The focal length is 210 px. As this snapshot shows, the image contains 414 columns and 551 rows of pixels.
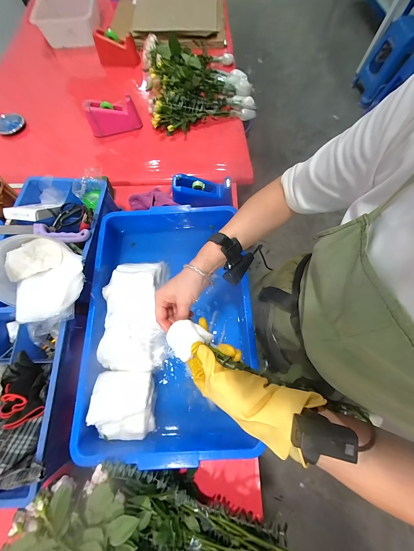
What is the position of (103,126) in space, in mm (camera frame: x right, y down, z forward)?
(-436, -631, 831)

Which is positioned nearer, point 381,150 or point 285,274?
point 381,150

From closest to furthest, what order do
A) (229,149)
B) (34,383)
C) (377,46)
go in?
(34,383), (229,149), (377,46)

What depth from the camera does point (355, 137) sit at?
0.241m

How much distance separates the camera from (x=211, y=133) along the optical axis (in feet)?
2.804

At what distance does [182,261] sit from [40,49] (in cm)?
161.3

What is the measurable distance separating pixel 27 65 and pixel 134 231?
160.5cm

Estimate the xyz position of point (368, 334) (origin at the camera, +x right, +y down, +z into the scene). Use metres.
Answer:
(0.178, 0.064, 0.232)

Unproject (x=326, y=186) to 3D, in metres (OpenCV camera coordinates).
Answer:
(0.165, -0.125, 0.283)

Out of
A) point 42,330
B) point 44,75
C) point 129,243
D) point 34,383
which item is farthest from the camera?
point 44,75

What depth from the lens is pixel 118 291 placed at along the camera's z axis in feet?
1.796

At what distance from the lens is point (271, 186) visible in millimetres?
366

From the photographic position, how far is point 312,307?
0.316m

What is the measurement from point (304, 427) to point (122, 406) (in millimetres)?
403

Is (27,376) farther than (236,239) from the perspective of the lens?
Yes

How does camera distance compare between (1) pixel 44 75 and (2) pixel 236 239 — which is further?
(1) pixel 44 75

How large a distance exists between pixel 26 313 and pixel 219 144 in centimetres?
86.0

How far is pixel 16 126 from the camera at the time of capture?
2.883 ft

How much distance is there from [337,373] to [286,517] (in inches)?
60.56

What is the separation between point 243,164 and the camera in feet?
2.602

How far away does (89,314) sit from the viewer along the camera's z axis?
49.9cm

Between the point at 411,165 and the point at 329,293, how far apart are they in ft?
0.523

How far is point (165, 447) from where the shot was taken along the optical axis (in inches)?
17.53
